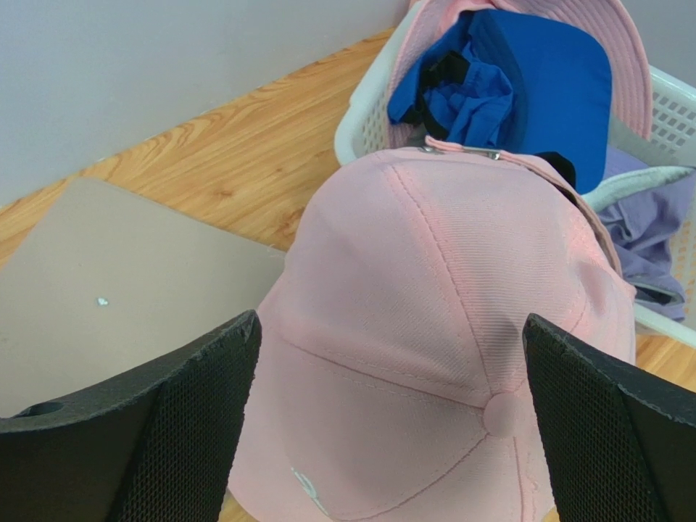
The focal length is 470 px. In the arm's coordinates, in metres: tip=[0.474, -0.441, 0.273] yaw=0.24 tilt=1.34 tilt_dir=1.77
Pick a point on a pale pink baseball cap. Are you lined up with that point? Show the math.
Pale pink baseball cap: pixel (412, 327)
Where the gripper would land, going straight down: (389, 328)
Offset right in the image ≈ 0.007 m
Offset up in the image ≈ 0.000 m
Image right, in the arm's axes = (cos(yaw), sin(yaw)) = (cos(0.24), sin(0.24)) = (0.971, 0.238)
Image up, in the arm's axes = (-sin(yaw), cos(yaw)) = (-0.238, 0.971)
Move = offset right × image right + offset up × image up = 0.007 × (0.971, 0.238) + 0.000 × (-0.238, 0.971) = (0.007, 0.002) m
New position = tip + move = (0.474, -0.441) + (0.007, 0.002) = (0.481, -0.439) m
Length of the move = √(0.007² + 0.002²) = 0.007 m
Lined up (within 0.02 m)? 0.007 < 0.02, so yes
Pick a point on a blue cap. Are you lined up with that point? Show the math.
Blue cap: pixel (533, 88)
Where the gripper would land, going straight down: (389, 328)
Offset right in the image ≈ 0.160 m
Offset up in the image ≈ 0.300 m
Image right, in the arm's axes = (cos(yaw), sin(yaw)) = (cos(0.24), sin(0.24)) = (0.971, 0.238)
Image up, in the arm's axes = (-sin(yaw), cos(yaw)) = (-0.238, 0.971)
Move = offset right × image right + offset up × image up = 0.160 × (0.971, 0.238) + 0.300 × (-0.238, 0.971) = (0.084, 0.329) m
New position = tip + move = (0.474, -0.441) + (0.084, 0.329) = (0.558, -0.112) m
Length of the move = √(0.084² + 0.329²) = 0.340 m
Lined up (within 0.02 m)? 0.340 ≥ 0.02, so no
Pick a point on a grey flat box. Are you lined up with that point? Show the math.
Grey flat box: pixel (86, 283)
Where the gripper would land, going straight down: (389, 328)
Offset right in the image ≈ -0.208 m
Offset up in the image ≈ 0.104 m
Image right, in the arm's axes = (cos(yaw), sin(yaw)) = (cos(0.24), sin(0.24)) = (0.971, 0.238)
Image up, in the arm's axes = (-sin(yaw), cos(yaw)) = (-0.238, 0.971)
Move = offset right × image right + offset up × image up = -0.208 × (0.971, 0.238) + 0.104 × (-0.238, 0.971) = (-0.227, 0.051) m
New position = tip + move = (0.474, -0.441) + (-0.227, 0.051) = (0.247, -0.390) m
Length of the move = √((-0.227)² + 0.051²) = 0.233 m
Lined up (within 0.02 m)? 0.233 ≥ 0.02, so no
